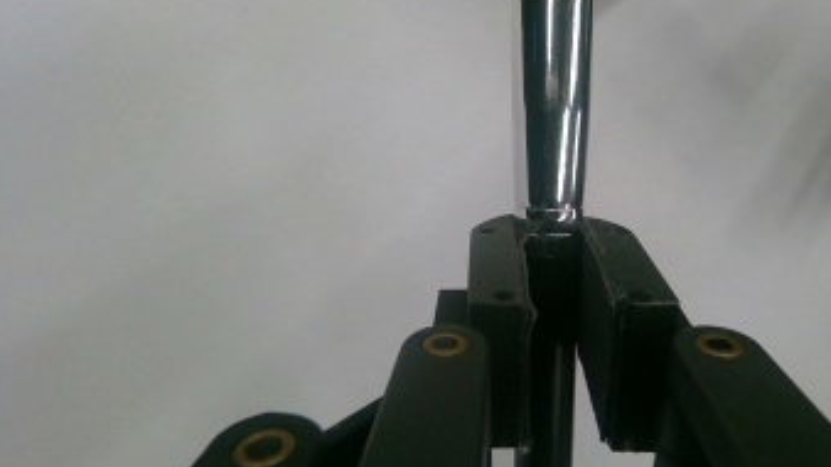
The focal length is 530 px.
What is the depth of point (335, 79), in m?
0.209
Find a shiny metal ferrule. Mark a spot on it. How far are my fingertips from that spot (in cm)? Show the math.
Where the fingertips would meet: at (542, 288), depth ~ 11.2 cm
Shiny metal ferrule: at (554, 20), depth ~ 7.8 cm
Ahead = object depth - fingertip depth = 7.8 - 11.2 = -3.4 cm
Right of the fingertips ~ -0.1 cm
Down from the fingertips ~ -4.2 cm
Straight-line distance = sqrt(ahead**2 + right**2 + down**2) = sqrt((-3.4)**2 + (-0.1)**2 + (-4.2)**2) = 5.4 cm
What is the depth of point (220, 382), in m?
0.161
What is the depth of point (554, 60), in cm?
7.9
